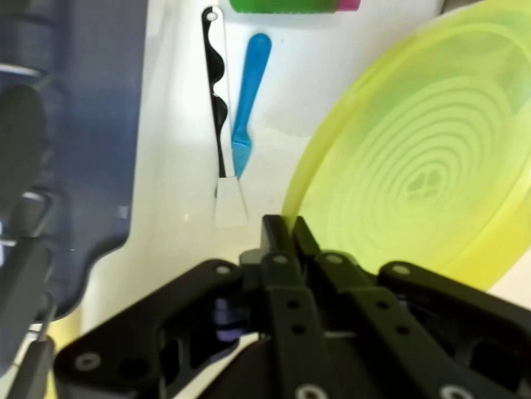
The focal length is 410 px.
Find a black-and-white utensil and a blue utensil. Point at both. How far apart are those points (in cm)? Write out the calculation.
Black-and-white utensil: pixel (215, 66), depth ≈ 38.9 cm
Blue utensil: pixel (254, 75), depth ≈ 39.1 cm
Offset across the image ≈ 3.8 cm
Depth offset = 39.1 - 38.9 = 0.2 cm
Total distance = √(offset across the image² + depth offset²) = √(3.8² + 0.2²) = 3.8 cm
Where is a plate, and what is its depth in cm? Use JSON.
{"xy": [426, 146], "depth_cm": 18.3}
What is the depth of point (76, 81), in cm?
21.2
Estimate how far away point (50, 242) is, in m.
0.25
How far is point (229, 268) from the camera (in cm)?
12.1
